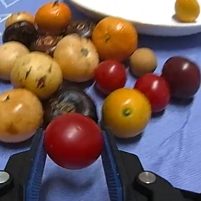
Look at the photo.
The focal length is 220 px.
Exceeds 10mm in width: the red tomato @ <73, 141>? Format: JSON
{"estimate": true}

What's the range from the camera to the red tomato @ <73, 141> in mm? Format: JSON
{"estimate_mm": 102}

